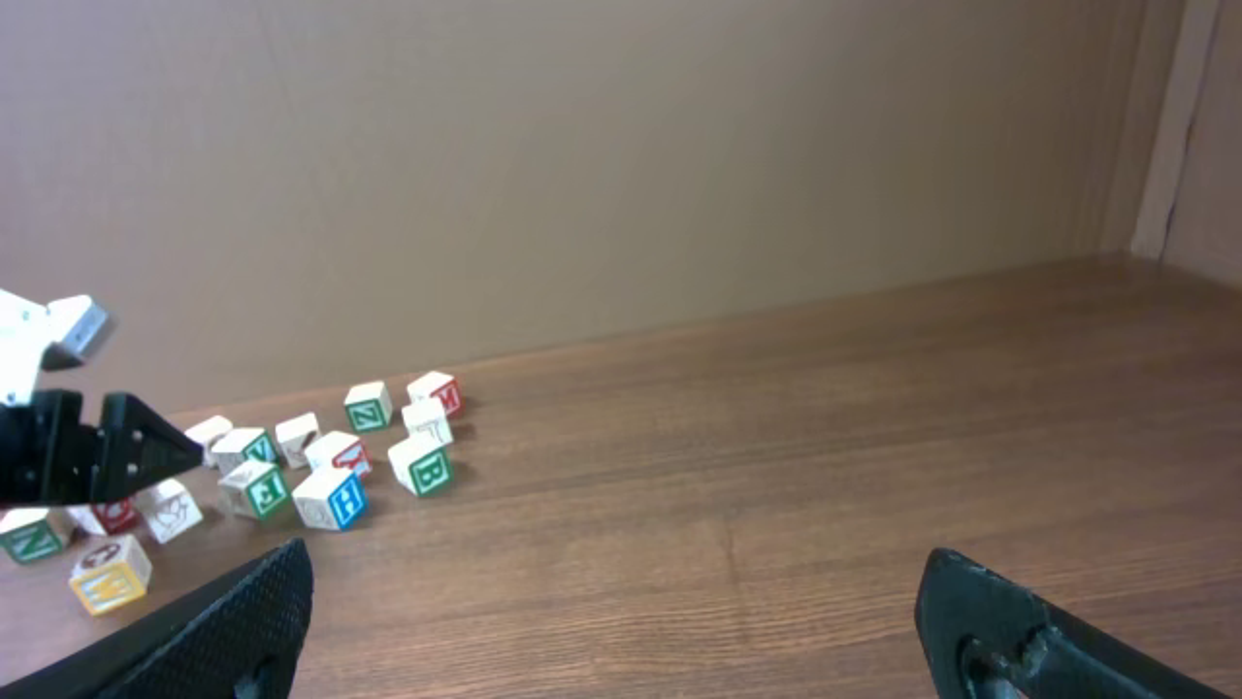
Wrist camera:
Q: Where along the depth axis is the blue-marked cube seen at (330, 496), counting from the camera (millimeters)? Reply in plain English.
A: From the lens, the blue-marked cube seen at (330, 496) is about 414 mm away.
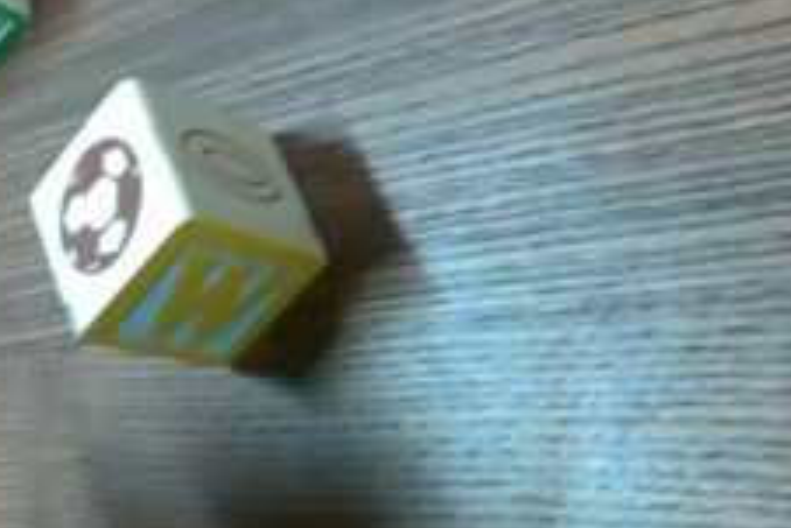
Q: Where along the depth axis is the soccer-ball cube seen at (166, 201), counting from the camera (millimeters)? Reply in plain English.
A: From the lens, the soccer-ball cube seen at (166, 201) is about 162 mm away.
